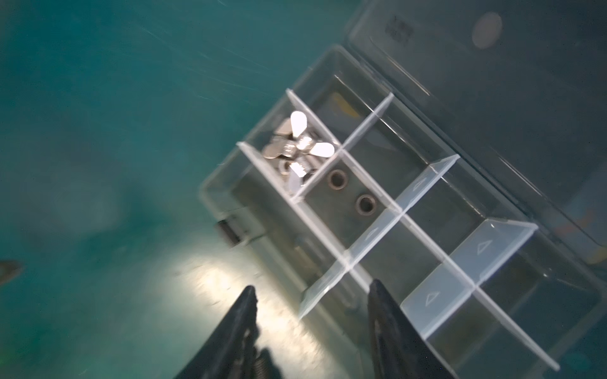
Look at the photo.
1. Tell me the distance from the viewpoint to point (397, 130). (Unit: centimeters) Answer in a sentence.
Point (397, 130) is at a depth of 23.2 centimeters.
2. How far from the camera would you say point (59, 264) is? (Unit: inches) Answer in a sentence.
The estimated depth of point (59, 264) from the camera is 11.4 inches.
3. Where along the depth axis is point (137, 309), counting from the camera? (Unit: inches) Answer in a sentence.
From the viewpoint of this photo, point (137, 309) is 10.5 inches away.
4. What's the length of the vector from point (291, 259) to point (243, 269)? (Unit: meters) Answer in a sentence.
The segment joining point (291, 259) and point (243, 269) has a length of 0.060 meters.
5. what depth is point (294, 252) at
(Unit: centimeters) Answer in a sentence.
The distance between the lens and point (294, 252) is 24.2 centimeters.
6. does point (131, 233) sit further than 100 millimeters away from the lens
Yes.
